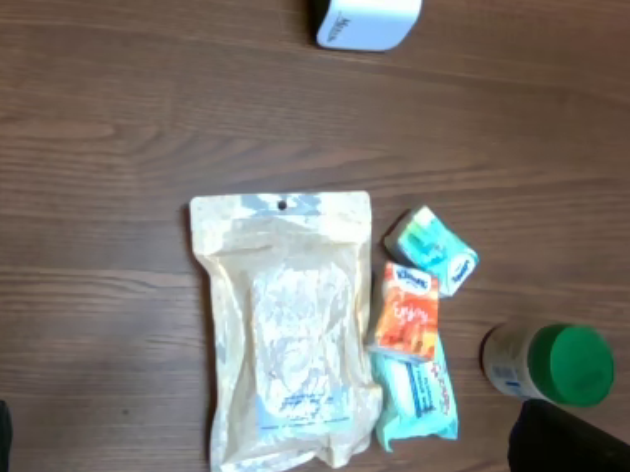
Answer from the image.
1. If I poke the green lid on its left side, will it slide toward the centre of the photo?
no
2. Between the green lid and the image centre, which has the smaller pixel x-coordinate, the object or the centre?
the centre
